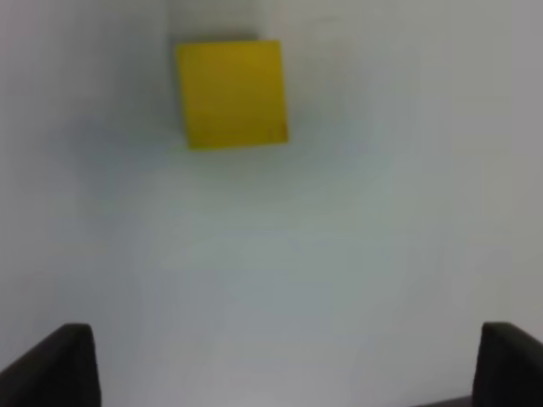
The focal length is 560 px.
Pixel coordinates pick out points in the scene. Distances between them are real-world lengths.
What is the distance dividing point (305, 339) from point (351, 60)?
130 millimetres

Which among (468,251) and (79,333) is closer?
(79,333)

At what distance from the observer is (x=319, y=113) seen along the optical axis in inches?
9.62

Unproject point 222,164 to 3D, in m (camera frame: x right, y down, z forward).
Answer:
(-0.021, -0.017, 0.241)

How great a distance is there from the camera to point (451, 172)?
0.863ft

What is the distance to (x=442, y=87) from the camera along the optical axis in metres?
0.253

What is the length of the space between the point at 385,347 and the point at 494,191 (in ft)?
0.302

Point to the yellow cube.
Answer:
[233, 92]

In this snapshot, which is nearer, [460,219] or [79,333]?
[79,333]

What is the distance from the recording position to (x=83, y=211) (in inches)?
9.22

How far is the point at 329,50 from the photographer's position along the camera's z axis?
0.239 meters

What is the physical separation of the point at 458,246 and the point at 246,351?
0.113 metres

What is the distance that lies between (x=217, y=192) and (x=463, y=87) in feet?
0.394

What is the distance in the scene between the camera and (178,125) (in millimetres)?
234

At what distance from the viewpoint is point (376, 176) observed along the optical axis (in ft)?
0.840

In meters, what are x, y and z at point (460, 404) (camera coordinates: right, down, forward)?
(0.101, 0.108, 0.304)

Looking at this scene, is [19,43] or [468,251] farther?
[468,251]

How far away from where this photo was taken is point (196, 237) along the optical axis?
0.807ft
